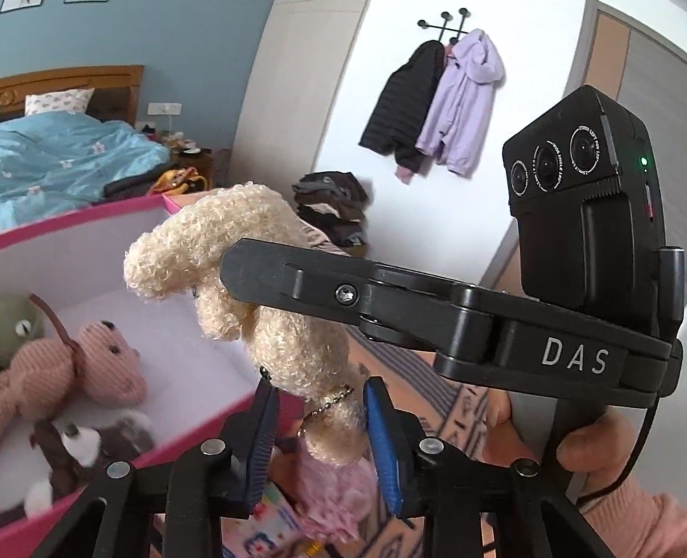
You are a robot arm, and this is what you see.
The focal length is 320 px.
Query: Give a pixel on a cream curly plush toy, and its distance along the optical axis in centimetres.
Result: (215,234), 9cm
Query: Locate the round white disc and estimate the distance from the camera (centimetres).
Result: I don't see a round white disc.
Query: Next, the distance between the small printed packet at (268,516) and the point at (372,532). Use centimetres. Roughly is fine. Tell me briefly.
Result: I'd say 9cm.
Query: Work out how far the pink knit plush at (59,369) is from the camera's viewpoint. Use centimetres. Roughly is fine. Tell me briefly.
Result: I'd say 14cm.
